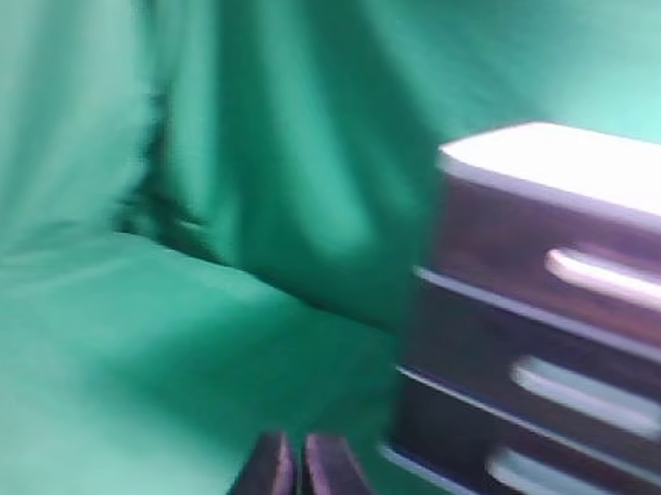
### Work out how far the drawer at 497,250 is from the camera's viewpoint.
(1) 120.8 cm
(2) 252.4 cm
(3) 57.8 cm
(3) 57.8 cm

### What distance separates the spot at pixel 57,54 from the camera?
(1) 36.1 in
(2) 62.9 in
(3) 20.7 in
(1) 36.1 in

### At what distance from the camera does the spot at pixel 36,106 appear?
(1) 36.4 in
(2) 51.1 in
(1) 36.4 in

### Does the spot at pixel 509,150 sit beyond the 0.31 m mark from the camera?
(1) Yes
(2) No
(1) Yes

